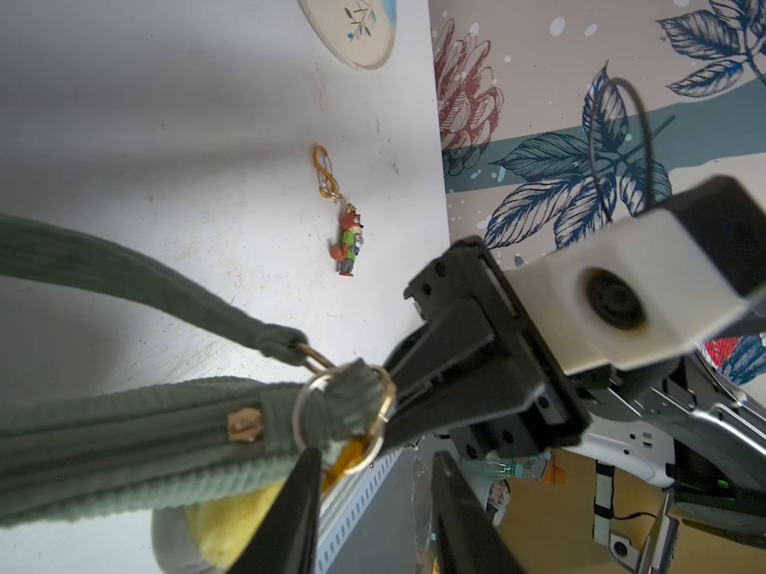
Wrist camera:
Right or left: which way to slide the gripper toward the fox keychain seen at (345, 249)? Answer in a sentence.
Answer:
With respect to the fingers, the fox keychain seen at (345, 249) is located on the left.
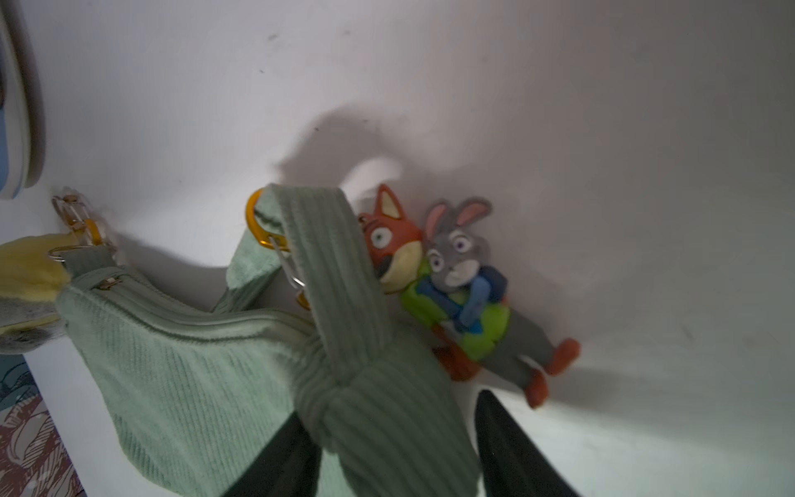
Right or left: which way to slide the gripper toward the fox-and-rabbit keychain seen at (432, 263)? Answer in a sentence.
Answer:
With respect to the fingers, the fox-and-rabbit keychain seen at (432, 263) is located on the right.
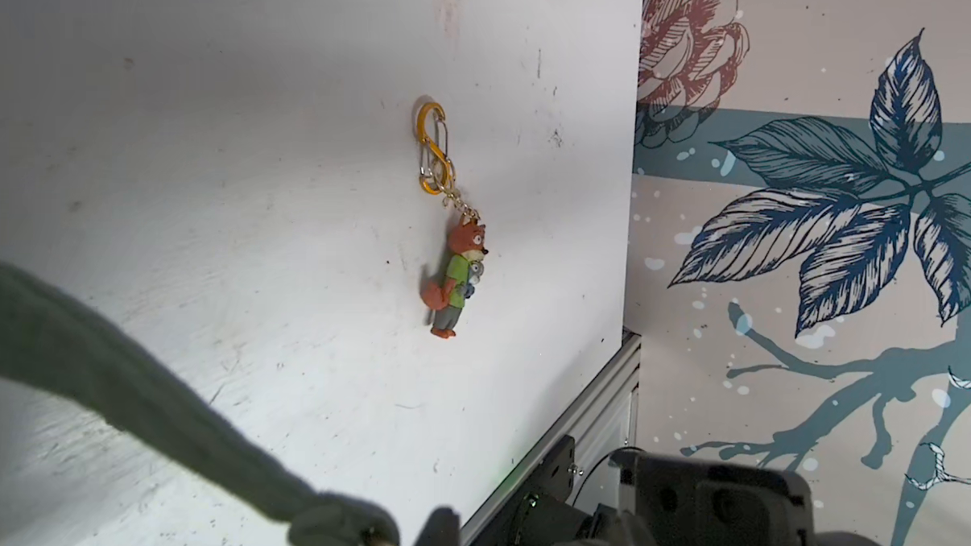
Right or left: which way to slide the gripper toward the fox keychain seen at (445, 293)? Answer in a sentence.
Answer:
With respect to the fingers, the fox keychain seen at (445, 293) is located on the left.
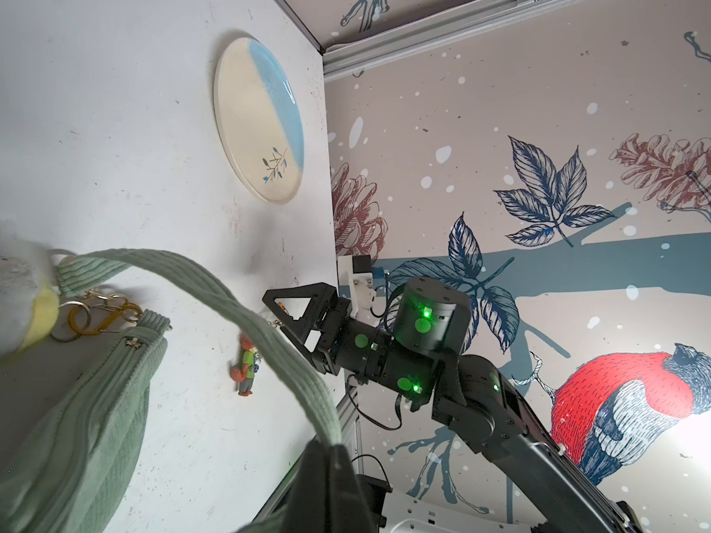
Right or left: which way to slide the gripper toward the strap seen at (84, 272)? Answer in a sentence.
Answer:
With respect to the fingers, the strap seen at (84, 272) is located on the left.
